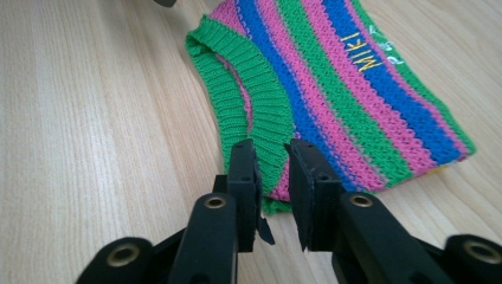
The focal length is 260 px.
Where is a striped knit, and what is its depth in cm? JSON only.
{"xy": [309, 78], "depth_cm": 15.7}
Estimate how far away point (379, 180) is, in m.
0.131
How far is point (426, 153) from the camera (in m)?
0.132
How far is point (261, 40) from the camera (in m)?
0.171
